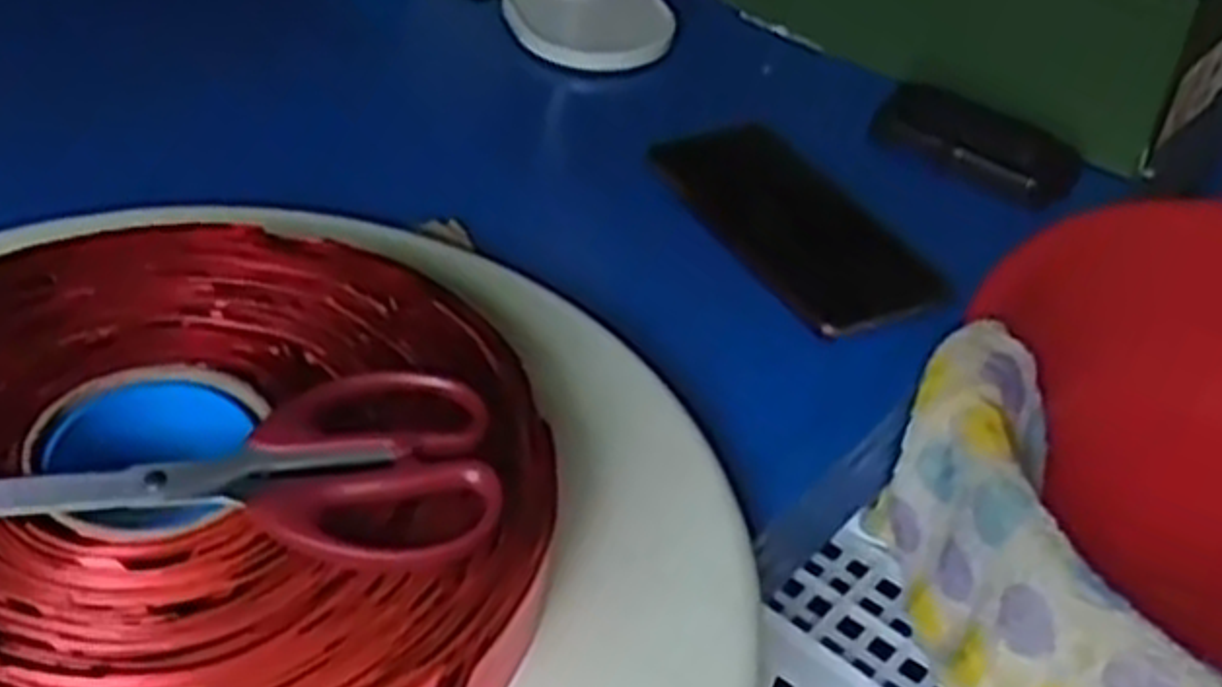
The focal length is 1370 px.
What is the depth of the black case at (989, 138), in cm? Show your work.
Edge pixels: (882, 104), (1073, 188)
True size: about 11.5 cm
Apparent size = sqrt((1073 - 882)^2 + (188 - 104)^2) = 209 px
Distance = focal length * true size / apparent size = 1370 * 11.5 / 209 = 75.4 cm
